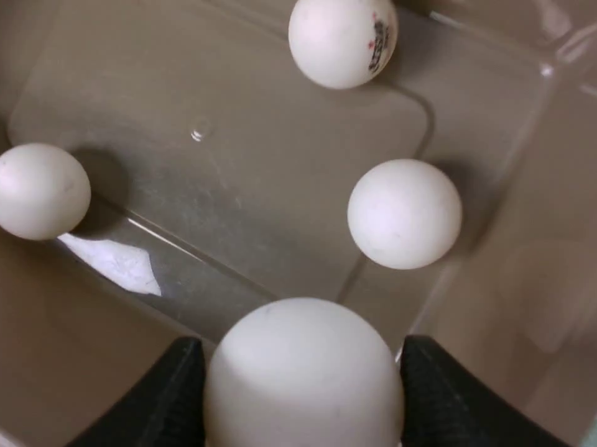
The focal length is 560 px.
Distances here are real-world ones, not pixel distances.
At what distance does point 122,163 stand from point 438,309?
0.15 m

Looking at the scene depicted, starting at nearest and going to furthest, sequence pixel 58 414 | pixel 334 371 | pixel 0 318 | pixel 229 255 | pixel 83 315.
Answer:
pixel 334 371 → pixel 58 414 → pixel 0 318 → pixel 83 315 → pixel 229 255

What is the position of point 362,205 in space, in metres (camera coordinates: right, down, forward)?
(0.023, -0.007, 0.201)

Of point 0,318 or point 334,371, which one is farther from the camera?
point 0,318

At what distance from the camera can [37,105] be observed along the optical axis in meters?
0.26

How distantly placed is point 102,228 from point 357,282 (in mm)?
116

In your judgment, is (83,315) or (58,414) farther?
(83,315)

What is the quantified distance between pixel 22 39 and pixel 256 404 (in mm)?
234

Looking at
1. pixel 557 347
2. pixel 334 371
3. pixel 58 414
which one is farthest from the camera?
pixel 58 414

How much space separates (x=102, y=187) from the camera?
25.4cm

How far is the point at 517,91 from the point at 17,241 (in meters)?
0.22

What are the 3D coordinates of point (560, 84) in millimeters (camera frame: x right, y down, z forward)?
(100, -53, 220)

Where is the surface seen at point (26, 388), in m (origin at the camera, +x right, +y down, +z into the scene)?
(-0.086, 0.052, 0.177)

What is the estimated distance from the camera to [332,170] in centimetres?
23.8

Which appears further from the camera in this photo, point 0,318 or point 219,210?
point 219,210

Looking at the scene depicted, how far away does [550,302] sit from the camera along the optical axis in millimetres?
164

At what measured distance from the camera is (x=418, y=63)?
0.23m

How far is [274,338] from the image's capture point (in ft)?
0.36

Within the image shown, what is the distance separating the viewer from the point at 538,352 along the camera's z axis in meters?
0.16

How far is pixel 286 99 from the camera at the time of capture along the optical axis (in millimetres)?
245

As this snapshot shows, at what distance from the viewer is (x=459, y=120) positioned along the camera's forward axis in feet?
0.75

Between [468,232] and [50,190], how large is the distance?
0.17m

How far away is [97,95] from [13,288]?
0.10m
